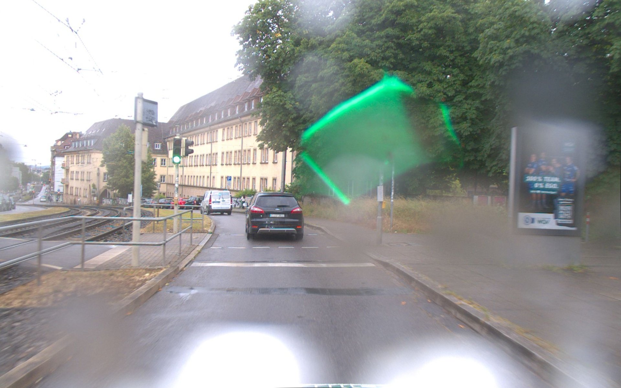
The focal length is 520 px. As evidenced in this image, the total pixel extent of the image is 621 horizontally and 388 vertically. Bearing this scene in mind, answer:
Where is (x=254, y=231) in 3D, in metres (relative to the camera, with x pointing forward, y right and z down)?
(15.63, -1.83, 1.16)

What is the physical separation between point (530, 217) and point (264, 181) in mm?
60704

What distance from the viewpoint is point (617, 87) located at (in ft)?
75.3

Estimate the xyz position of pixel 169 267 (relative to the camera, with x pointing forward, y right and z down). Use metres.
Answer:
(9.60, -2.69, 1.34)

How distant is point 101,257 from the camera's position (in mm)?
10854

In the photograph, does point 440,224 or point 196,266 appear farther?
point 440,224

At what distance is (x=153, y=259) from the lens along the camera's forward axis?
1101 centimetres

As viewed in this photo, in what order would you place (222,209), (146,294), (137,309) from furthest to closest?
(222,209) → (146,294) → (137,309)

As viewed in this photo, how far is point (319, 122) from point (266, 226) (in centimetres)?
1779

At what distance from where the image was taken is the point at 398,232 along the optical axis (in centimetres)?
1898

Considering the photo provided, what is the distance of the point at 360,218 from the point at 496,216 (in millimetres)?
6062

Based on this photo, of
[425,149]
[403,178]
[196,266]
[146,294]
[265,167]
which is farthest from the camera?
[265,167]

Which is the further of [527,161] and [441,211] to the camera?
[441,211]

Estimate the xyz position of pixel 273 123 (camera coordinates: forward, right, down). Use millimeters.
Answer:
(34173, -2772, -4177)

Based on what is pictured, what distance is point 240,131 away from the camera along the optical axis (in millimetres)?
79451

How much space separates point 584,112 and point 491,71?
430 cm

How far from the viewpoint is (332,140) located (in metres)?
31.9

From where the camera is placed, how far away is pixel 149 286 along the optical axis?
7.54 meters

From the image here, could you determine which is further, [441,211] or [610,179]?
[610,179]

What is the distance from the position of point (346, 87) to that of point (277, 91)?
643 centimetres

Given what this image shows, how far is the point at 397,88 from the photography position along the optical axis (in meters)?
30.0

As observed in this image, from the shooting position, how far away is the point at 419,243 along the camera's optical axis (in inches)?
592

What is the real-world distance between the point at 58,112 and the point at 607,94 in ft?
87.6
